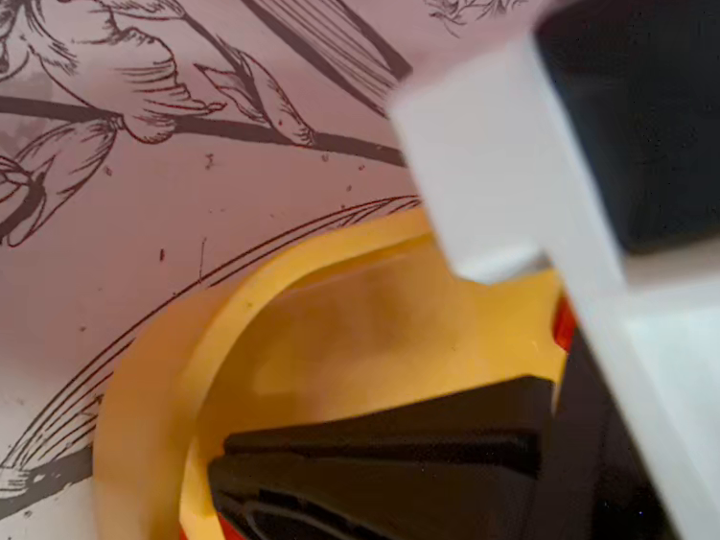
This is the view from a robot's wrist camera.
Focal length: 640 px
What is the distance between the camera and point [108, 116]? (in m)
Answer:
about 0.162 metres
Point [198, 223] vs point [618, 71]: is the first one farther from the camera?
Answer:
yes
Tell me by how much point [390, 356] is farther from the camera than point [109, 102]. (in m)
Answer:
about 0.055 metres
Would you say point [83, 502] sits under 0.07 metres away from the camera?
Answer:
no
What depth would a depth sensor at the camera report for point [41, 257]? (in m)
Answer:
about 0.148 metres
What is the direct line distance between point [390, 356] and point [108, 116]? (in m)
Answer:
about 0.113 metres
